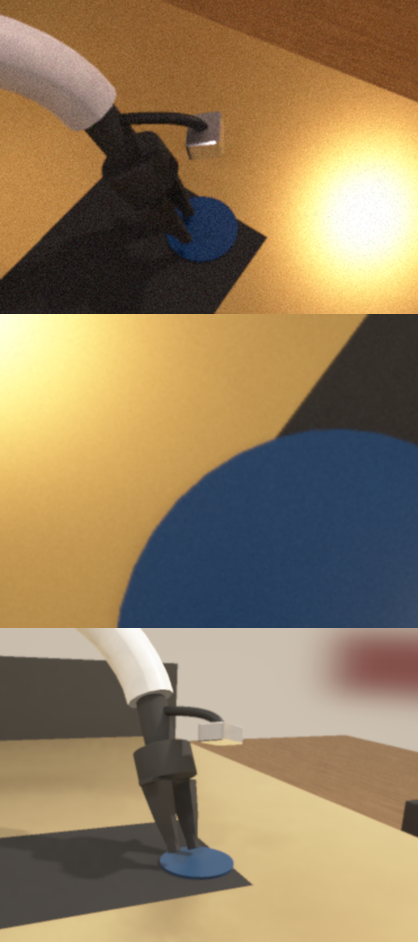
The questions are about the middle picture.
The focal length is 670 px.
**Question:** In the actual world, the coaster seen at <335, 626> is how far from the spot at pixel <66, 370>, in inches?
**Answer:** ~3.4 inches

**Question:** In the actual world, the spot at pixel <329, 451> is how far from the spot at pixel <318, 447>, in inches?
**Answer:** ~0.1 inches

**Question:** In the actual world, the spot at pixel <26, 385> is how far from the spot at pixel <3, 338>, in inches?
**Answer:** ~0.5 inches

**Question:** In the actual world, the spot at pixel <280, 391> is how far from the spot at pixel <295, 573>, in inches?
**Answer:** ~1.8 inches

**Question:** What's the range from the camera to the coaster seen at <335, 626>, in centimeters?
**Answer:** ~15.2 centimeters

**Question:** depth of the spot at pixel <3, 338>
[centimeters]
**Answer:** ~17.1 centimeters

